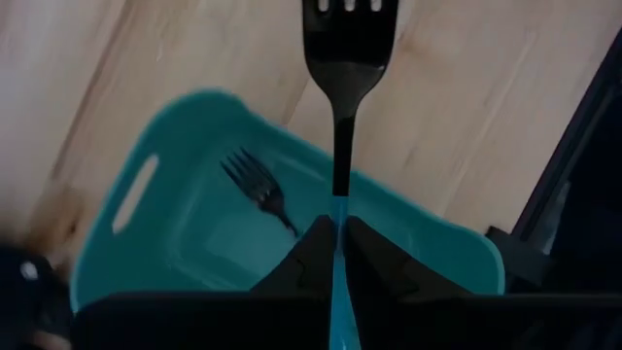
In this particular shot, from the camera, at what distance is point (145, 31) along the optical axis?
22.0cm

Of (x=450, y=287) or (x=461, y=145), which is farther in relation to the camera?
(x=461, y=145)

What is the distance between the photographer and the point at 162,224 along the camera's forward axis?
0.223m

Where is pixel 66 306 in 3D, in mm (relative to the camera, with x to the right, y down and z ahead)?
(-173, 90, 218)

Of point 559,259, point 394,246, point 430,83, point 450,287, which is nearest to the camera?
point 450,287

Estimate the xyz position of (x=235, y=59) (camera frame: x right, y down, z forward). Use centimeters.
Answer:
(-5.6, -8.6, 22.7)

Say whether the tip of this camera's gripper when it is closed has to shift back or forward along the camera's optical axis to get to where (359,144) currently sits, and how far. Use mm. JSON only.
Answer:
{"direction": "forward", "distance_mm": 132}

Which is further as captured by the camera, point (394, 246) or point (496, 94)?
point (496, 94)

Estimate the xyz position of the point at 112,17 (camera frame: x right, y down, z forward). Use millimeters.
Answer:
(-140, -112, 217)

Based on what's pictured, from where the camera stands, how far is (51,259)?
22.5cm

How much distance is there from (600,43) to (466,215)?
0.172 metres

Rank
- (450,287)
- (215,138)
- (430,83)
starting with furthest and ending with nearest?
(430,83) → (215,138) → (450,287)

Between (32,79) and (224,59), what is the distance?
0.437 ft

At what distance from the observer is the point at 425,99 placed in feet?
0.793

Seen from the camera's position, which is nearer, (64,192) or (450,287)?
(450,287)

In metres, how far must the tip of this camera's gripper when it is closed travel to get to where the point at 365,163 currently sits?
0.141

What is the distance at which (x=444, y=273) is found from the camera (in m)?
0.204

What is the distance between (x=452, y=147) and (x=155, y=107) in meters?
0.227

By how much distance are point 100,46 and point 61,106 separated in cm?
5.1

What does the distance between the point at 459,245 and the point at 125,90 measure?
248 millimetres

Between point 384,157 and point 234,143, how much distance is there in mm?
114

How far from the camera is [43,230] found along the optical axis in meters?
0.228

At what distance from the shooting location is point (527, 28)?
0.242m

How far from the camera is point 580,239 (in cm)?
26.5

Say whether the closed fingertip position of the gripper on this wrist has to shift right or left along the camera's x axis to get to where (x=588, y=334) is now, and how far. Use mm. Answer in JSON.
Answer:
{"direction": "right", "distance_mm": 22}

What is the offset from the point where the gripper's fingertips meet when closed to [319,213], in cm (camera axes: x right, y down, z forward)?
(-0.5, 0.8, 13.2)

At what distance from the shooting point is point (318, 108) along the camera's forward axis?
236 millimetres
